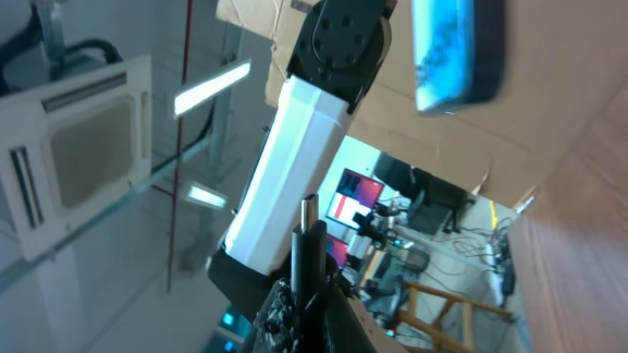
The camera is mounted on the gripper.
What's nearer the camera in this picture, the spot at pixel 82,315 or the spot at pixel 501,134? Use a full sentence.
Answer:
Comparing the spot at pixel 82,315 and the spot at pixel 501,134, the smaller distance from the camera belongs to the spot at pixel 501,134.
In terms of distance to the camera, which is greater: the spot at pixel 213,349 or the spot at pixel 622,137? Use a full sentence.
Answer:
Of the spot at pixel 213,349 and the spot at pixel 622,137, the more remote from the camera is the spot at pixel 213,349.
The spot at pixel 34,108 vs the spot at pixel 290,20: how much deeper into the scene is the first? Use a full sentence.
Answer:
Compared with the spot at pixel 290,20, the spot at pixel 34,108 is farther from the lens by 1.03 metres.
Given 2 metres, is the spot at pixel 181,143 nearer the camera than that? (Y/N)
Answer:
N.
Estimate how far the spot at pixel 181,143 lies from the spot at pixel 213,349 in the physical scene. Use a full sentence.
Answer:
The Euclidean distance from the spot at pixel 213,349 to the spot at pixel 181,143 measures 2.83 metres.
Between the spot at pixel 622,137 and the spot at pixel 501,134, what's the distance? Use a full sentence.
Answer:
Between the spot at pixel 622,137 and the spot at pixel 501,134, the distance is 0.20 metres.
